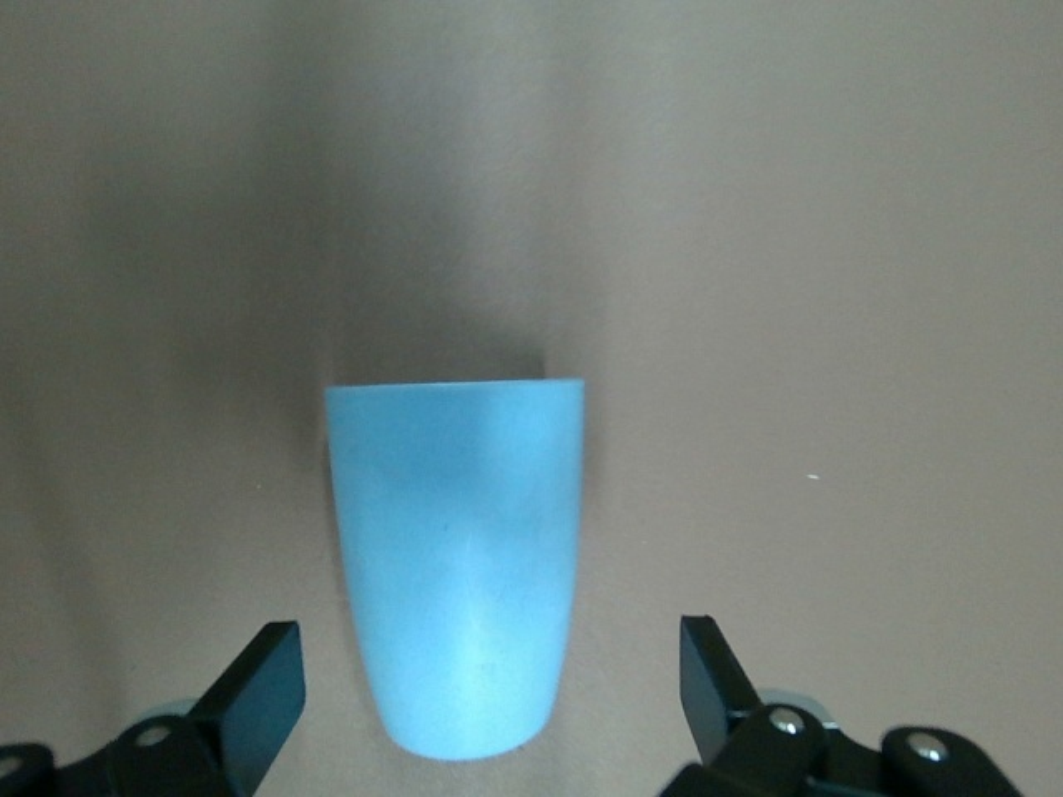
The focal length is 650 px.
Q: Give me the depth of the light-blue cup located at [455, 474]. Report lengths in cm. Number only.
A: 16.7
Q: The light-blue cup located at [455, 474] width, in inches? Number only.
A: 2.7
